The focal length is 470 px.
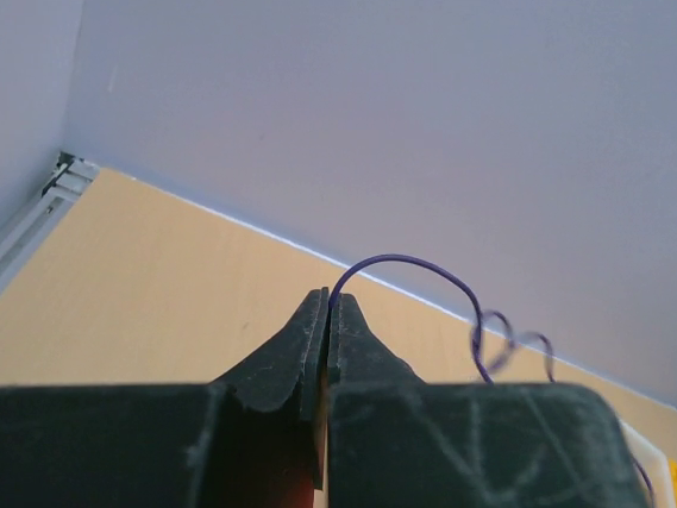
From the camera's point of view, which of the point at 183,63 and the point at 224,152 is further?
the point at 224,152

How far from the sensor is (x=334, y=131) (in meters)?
0.544

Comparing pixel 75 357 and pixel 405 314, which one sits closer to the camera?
pixel 75 357

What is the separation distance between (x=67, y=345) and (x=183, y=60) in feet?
1.014

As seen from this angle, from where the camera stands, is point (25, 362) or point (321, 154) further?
point (321, 154)

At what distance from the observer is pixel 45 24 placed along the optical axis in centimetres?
41.2

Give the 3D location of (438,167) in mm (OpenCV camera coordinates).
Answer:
(123, -107, 567)

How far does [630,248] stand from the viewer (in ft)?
2.084

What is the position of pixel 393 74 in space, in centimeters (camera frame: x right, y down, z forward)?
(5.9, -19.3, 49.5)

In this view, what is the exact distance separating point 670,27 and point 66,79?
0.626 metres

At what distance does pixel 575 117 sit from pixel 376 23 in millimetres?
247

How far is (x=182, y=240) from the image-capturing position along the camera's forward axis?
55.6cm

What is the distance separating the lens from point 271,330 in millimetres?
533

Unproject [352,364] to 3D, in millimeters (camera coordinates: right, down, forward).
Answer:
(3, 21, 88)

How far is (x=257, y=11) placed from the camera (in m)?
0.461

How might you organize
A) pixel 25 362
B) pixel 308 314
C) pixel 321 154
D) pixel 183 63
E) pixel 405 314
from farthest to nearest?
1. pixel 405 314
2. pixel 321 154
3. pixel 183 63
4. pixel 25 362
5. pixel 308 314

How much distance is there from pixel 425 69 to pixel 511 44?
89mm

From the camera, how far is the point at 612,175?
22.07 inches

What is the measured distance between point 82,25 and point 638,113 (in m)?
0.604

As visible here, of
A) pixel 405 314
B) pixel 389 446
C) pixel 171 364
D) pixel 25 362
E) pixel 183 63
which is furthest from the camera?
pixel 405 314

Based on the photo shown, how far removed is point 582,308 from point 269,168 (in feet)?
1.730

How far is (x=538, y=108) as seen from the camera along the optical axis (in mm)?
510

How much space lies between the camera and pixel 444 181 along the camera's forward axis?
22.88 inches
